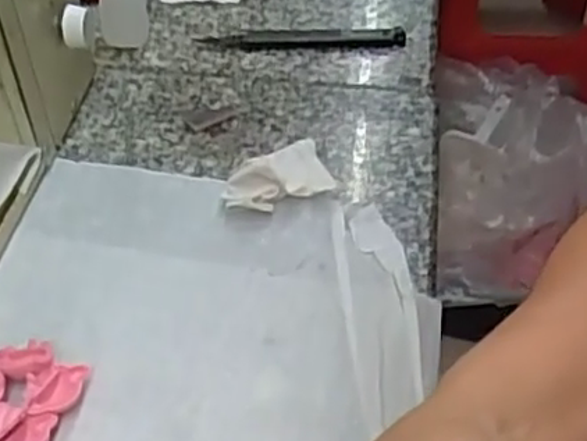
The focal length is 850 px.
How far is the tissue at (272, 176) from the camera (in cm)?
53.3
